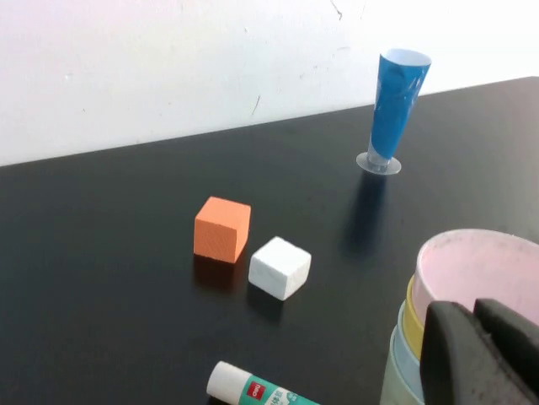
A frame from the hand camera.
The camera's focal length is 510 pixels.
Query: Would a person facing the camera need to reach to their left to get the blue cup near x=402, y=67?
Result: yes
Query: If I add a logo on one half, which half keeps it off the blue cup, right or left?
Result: left
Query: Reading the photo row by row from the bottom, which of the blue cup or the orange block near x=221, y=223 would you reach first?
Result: the orange block
